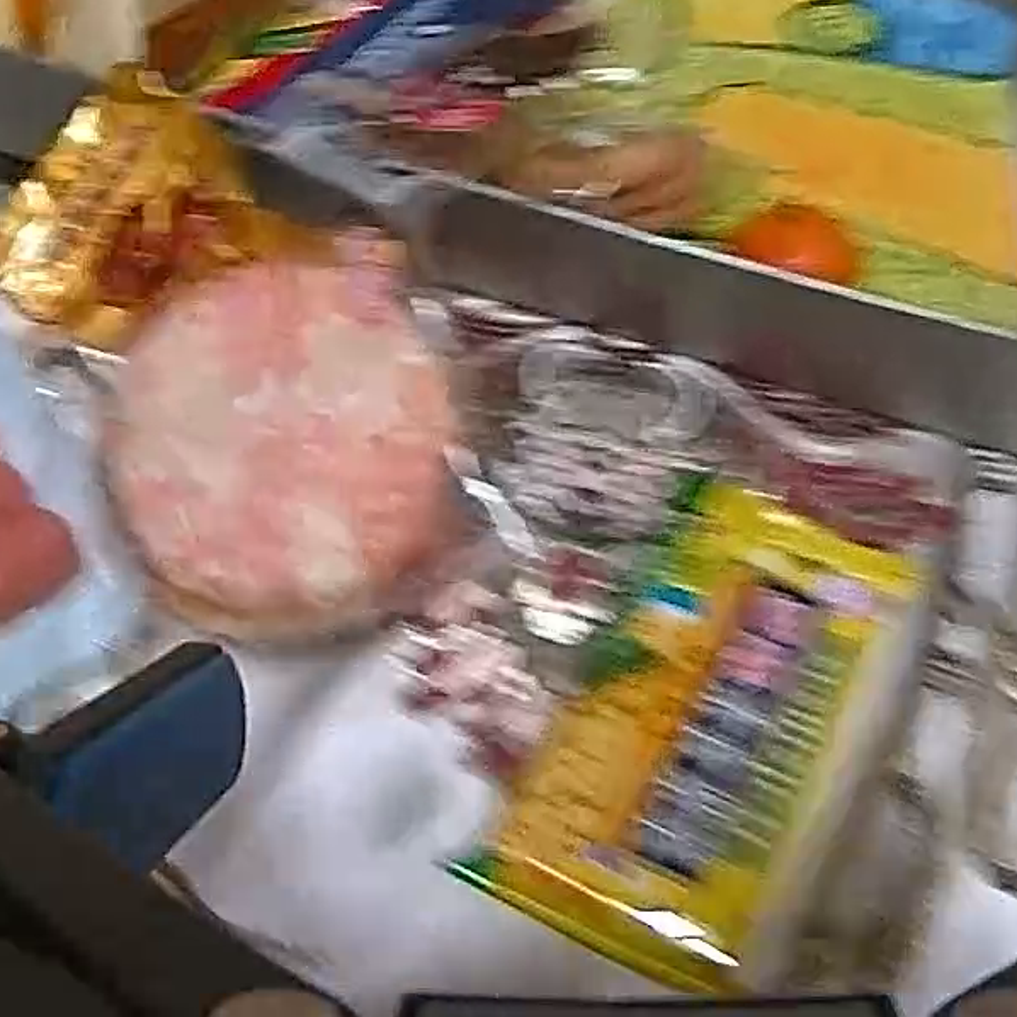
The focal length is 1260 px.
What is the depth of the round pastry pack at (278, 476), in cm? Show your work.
Actual size ~ 7.3 cm
Opposite edges: (275, 633), (283, 261)
Size in the image = sqrt((283 - 275)**2 + (633 - 261)**2) = 372 px
Depth = focal length * actual size / size in the image = 1260 * 7.3 / 372 = 24.7 cm
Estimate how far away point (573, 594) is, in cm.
26.1
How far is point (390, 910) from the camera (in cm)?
20.3
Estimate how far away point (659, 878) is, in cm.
21.2
